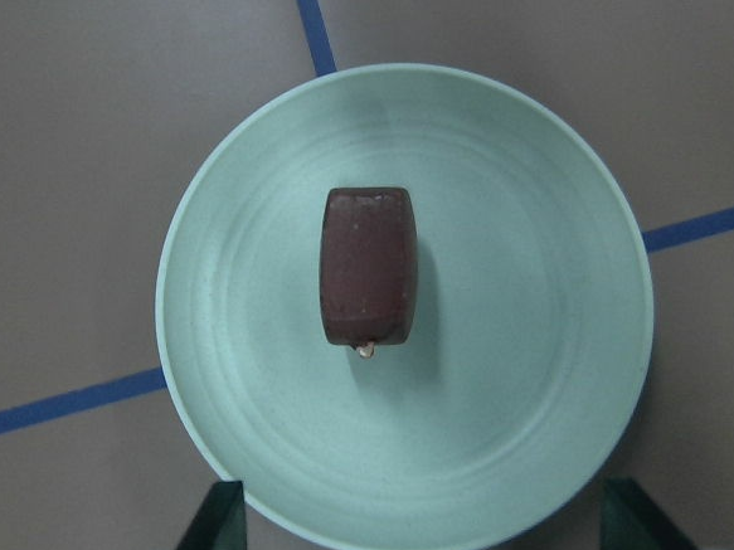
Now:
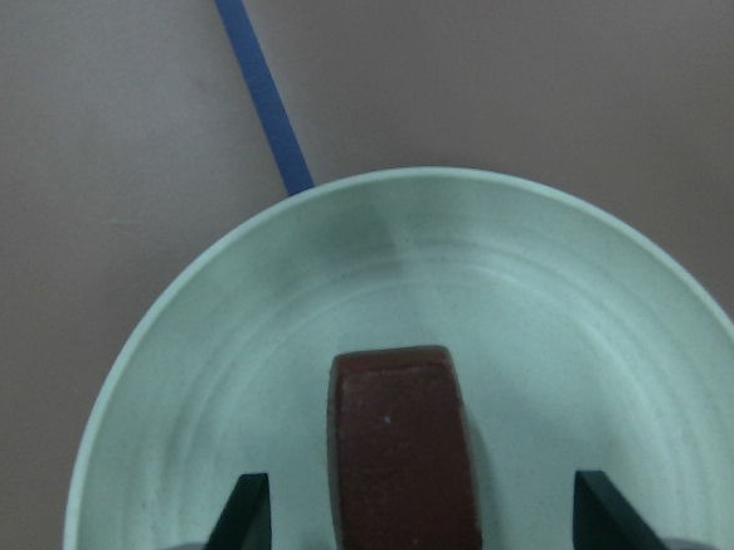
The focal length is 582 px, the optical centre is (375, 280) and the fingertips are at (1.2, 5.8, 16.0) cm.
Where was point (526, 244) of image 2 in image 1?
[486, 129]
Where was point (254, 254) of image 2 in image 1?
[287, 120]
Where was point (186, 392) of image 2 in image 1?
[236, 212]
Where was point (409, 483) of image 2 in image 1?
[364, 266]
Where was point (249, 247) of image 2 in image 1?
[283, 114]
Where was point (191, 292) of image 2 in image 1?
[242, 142]
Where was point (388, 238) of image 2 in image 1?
[385, 117]
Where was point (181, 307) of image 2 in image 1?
[235, 152]
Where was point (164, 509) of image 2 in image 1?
[218, 285]
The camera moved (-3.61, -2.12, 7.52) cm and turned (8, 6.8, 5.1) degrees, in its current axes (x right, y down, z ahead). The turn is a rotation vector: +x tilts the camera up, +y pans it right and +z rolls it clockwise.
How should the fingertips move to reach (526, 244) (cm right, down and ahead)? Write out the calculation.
Same point in image 1: (486, 129)
Lens distortion: small
Without the rotation = (486, 129) rotated by (-8, -6.8, -5.1) degrees = (404, 209)
Shift in x = 404 - 526 = -122 px
Pixels from centre = 404 - 375 = 29 px
Depth = (focal length × move right - pixels from centre × move ahead) / shift = (582 × (-3.61) - 29 × 7.52) / (-122) = (-2101.02 - 218.08) / (-122) = -2319.1 / (-122) = 19.0 cm
Right of the camera = (x - centre x) × depth / focal length = (526 - 375) × 19.0 / 582 = 4.9 cm
Down from the camera = (y - centre y) × depth / focal length = (244 - 280) × 19.0 / 582 = -1.2 cm
From the fingertips = (right, down, depth) - fingertips = (4.9, -1.2, 19.0) - (1.2, 5.8, 16.0) = (3.7, -7.0, 3.0) cm
Between the fingers? no
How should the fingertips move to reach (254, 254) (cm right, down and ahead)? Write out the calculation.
Same point in image 1: (287, 120)
Lens distortion: small
Without the rotation = (287, 120) rotated by (-8, -6.8, -5.1) degrees = (208, 213)
Shift in x = 208 - 254 = -46 px
Pixels from centre = 208 - 375 = -167 px
Depth = (focal length × move right - pixels from centre × move ahead) / shift = (582 × (-3.61) - (-167) × 7.52) / (-46) = (-2101.02 - (-1255.84)) / (-46) = -845.18 / (-46) = 18.4 cm
Right of the camera = (x - centre x) × depth / focal length = (254 - 375) × 18.4 / 582 = -3.8 cm
Down from the camera = (y - centre y) × depth / focal length = (254 - 280) × 18.4 / 582 = -0.8 cm
From the fingertips = (right, down, depth) - fingertips = (-3.8, -0.8, 18.4) - (1.2, 5.8, 16.0) = (-5.0, -6.6, 2.4) cm
Between the fingers? no
